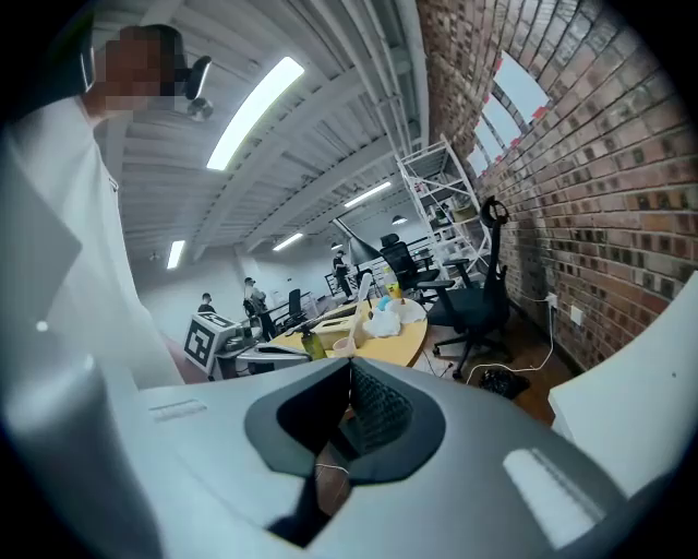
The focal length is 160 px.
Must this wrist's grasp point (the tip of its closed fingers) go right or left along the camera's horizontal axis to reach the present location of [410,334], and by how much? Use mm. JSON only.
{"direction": "right", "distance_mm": 205}

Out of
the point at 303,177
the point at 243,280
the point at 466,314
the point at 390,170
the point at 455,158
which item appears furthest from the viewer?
the point at 243,280

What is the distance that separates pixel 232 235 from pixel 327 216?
281.6 centimetres

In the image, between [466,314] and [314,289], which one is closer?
[466,314]

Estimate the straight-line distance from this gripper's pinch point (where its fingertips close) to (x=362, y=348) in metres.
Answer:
0.48

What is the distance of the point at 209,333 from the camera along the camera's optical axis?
17.0 centimetres

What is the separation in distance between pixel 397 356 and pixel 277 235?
5229 millimetres

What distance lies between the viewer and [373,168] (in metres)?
3.31

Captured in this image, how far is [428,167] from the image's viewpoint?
6.293 ft

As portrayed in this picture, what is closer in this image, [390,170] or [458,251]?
[458,251]

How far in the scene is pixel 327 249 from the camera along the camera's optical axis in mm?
4954

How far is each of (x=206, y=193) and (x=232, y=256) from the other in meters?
2.87

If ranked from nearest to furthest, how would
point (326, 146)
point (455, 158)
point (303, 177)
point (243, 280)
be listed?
point (455, 158) → point (326, 146) → point (303, 177) → point (243, 280)

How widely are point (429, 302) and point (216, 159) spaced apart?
121.17 inches

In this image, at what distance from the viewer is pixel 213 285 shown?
377.4 cm

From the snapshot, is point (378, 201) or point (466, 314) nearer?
point (466, 314)

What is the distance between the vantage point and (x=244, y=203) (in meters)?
2.98

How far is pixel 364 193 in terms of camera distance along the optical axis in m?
3.78

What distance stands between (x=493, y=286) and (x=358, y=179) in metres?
3.75

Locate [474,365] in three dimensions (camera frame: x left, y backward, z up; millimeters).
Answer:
(-923, -970, -654)

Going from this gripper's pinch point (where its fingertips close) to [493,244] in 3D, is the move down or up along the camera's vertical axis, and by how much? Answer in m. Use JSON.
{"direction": "up", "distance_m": 0.227}

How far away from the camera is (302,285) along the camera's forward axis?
4950mm

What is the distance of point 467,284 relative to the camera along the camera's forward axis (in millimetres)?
1288

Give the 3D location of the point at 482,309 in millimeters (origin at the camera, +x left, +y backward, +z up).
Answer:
(-821, -859, -201)

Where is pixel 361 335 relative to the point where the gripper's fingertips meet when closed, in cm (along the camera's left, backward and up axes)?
(-4.6, -47.8, -16.1)

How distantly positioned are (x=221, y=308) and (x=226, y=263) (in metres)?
1.36

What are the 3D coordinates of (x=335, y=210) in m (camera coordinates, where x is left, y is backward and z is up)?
(0.445, -4.478, 1.913)
